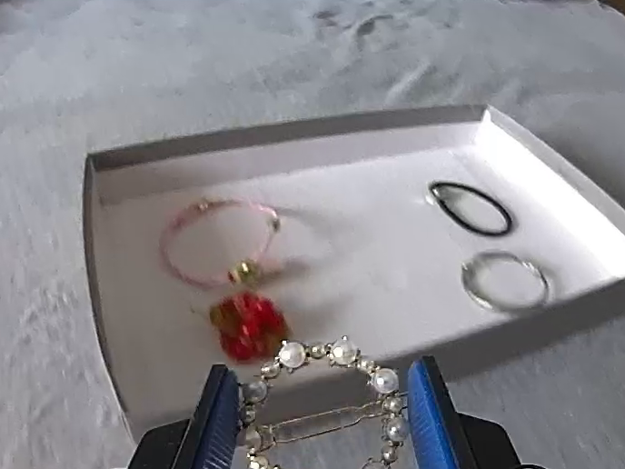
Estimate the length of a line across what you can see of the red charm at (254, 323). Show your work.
Physical size ≈ 3.1 cm
Edges: (218, 340), (281, 312)
Apparent size = √((281 − 218)² + (340 − 312)²) = 69 px
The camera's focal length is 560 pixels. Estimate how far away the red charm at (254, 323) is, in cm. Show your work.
Distance = focal length × physical size ÷ apparent size = 560 × 3.1 ÷ 69 = 25.2 cm
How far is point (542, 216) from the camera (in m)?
0.354
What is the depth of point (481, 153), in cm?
41.1
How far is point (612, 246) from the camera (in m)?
0.315
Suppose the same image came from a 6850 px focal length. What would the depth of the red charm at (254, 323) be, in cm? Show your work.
Distance = focal length × physical size ÷ apparent size = 6850 × 3.1 ÷ 69 = 307.8 cm
